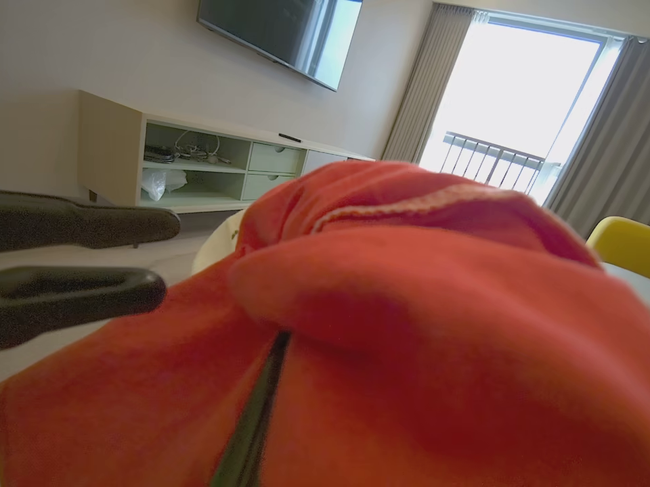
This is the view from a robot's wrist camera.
In this picture, how far from the camera is the surface at (26, 151) in m? Number only. -> 1.15
In this picture, how far from the camera is the surface at (158, 162) in m? Number only. -> 1.25
In this picture, how far from the camera is the low TV cabinet seen at (192, 161) in m? Number only. -> 1.42
In this picture, how far from the camera is the surface at (531, 99) in m? Number only. -> 3.05
In this picture, how far from the camera is the surface at (208, 193) in m? Number only. -> 1.59
In this picture, how far from the camera is the surface at (617, 36) in m? Number only. -> 2.57
